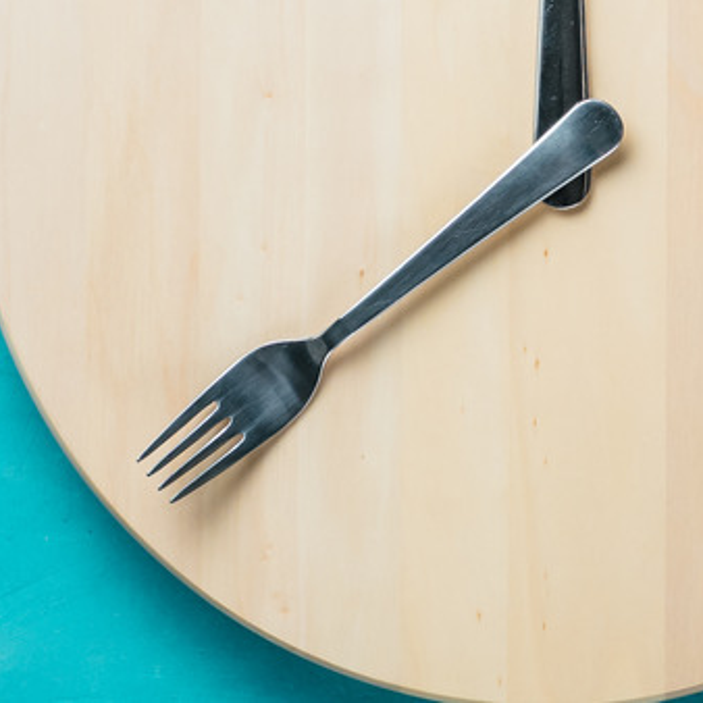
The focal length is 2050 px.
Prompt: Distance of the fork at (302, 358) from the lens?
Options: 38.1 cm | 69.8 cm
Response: 69.8 cm

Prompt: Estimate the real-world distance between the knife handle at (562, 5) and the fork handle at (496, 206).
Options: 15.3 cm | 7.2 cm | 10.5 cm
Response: 7.2 cm

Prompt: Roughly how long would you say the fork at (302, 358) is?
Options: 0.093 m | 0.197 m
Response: 0.197 m

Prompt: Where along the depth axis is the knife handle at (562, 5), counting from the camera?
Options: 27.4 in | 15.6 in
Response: 27.4 in

